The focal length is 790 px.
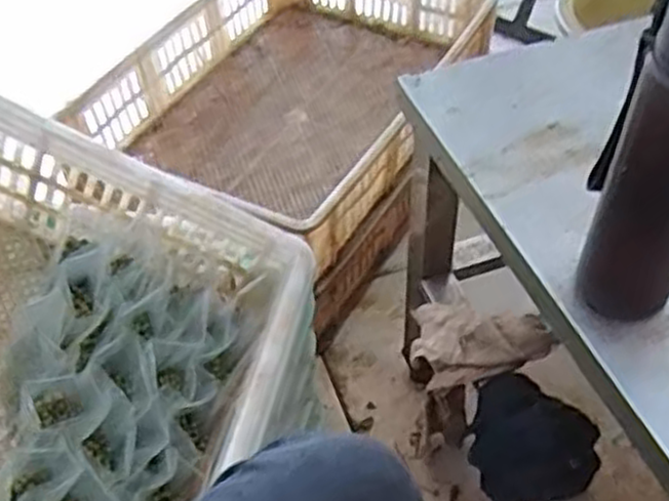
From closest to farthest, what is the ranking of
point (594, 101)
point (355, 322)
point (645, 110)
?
point (645, 110), point (594, 101), point (355, 322)

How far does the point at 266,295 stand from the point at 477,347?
21.4 cm

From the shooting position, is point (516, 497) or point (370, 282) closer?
point (516, 497)

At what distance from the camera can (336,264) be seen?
1005 millimetres

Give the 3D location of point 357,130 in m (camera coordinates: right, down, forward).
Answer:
(0.033, -0.172, 1.153)

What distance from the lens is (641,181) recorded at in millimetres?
473

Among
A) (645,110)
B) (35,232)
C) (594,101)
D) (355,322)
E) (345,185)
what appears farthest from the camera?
(355,322)

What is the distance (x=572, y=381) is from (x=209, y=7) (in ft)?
2.60

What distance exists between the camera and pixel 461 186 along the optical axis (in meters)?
0.66

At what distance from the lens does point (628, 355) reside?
51.6 centimetres

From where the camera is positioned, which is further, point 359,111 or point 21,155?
point 359,111

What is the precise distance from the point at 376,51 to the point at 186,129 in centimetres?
34.7

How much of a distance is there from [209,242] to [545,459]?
38.2 centimetres

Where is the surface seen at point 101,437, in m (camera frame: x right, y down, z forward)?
(-0.197, 0.159, 0.666)

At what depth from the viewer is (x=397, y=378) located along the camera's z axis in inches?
40.12

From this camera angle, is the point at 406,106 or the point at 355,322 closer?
the point at 406,106

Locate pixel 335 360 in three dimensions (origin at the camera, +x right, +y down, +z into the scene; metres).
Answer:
(0.001, 0.145, 1.044)

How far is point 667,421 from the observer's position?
1.572 feet

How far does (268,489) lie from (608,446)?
2.178 ft

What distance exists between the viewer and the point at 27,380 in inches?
24.77

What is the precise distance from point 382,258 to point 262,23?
52.4cm

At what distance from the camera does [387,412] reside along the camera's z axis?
38.75 inches

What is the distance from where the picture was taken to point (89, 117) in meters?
1.10
